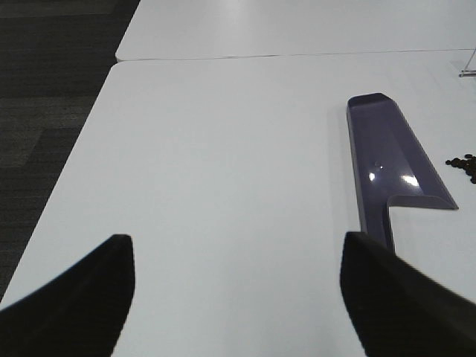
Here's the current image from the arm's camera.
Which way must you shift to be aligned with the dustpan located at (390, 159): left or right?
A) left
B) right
B) right
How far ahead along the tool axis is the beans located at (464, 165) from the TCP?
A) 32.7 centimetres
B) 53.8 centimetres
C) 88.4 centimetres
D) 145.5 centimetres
A) 32.7 centimetres
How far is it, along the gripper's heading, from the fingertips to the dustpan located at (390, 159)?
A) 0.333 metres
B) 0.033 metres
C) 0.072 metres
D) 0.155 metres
A) 0.333 metres
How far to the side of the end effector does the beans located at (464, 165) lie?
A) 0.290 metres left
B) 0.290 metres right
B) 0.290 metres right
